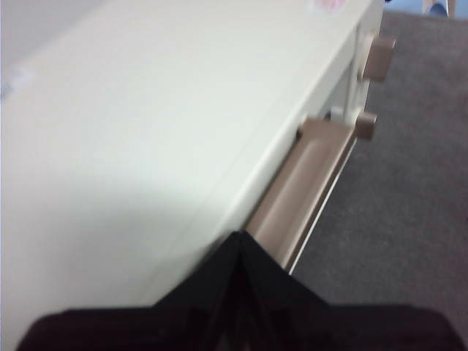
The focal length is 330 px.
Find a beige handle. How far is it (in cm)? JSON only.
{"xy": [280, 223], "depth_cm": 14.4}
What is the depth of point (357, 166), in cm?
39.3
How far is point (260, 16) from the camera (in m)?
0.202
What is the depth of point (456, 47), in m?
0.492
